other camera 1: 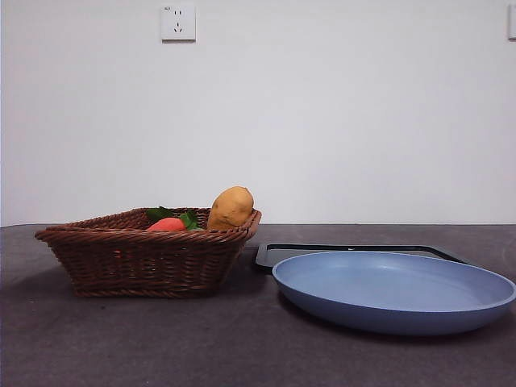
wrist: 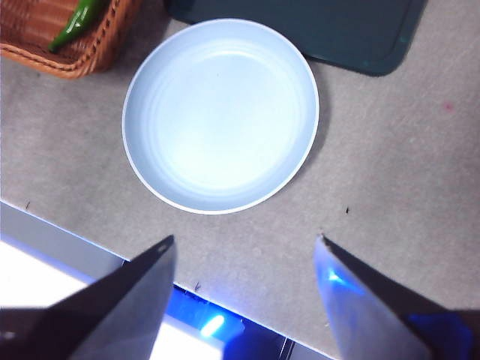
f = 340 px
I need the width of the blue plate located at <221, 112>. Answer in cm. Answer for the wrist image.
approximately 19.5 cm
